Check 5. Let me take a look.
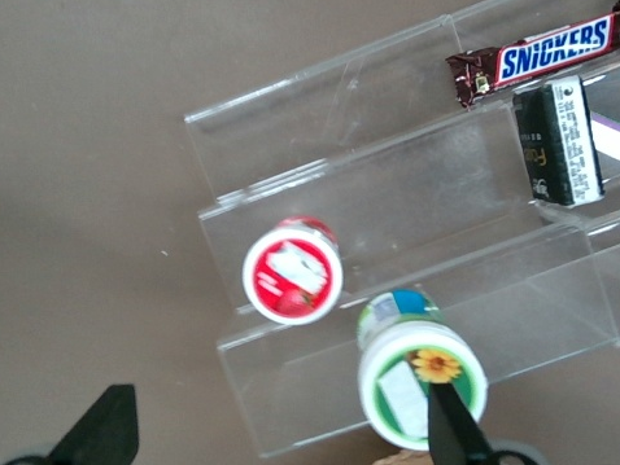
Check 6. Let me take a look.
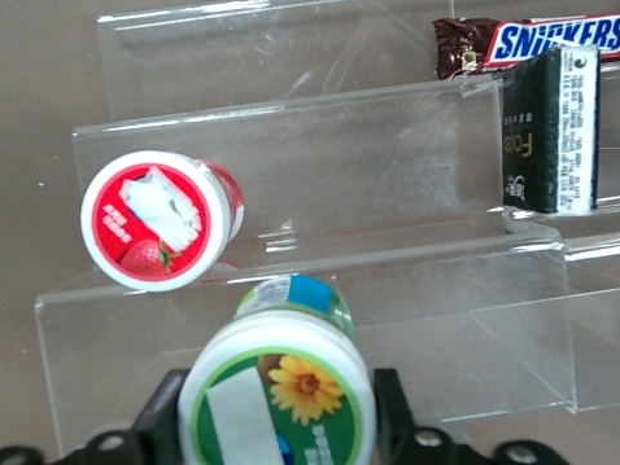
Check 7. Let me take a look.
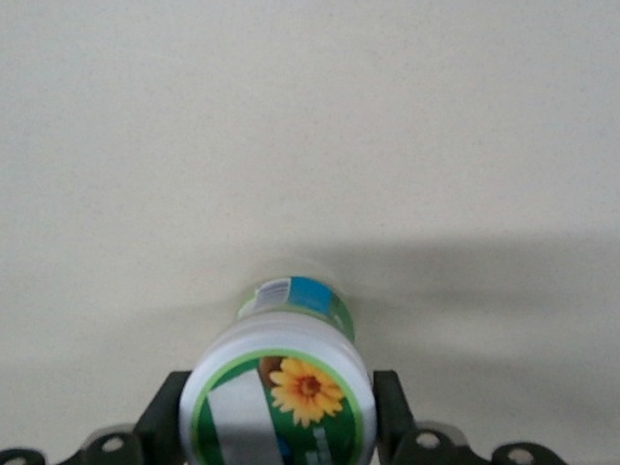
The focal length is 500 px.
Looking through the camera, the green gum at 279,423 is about 132mm away.
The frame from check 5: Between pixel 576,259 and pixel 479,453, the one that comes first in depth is pixel 479,453.
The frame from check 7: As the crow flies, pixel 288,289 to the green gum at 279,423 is 67mm.
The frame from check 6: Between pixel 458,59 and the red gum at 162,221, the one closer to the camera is the red gum at 162,221.
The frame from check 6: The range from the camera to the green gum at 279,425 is 131mm.
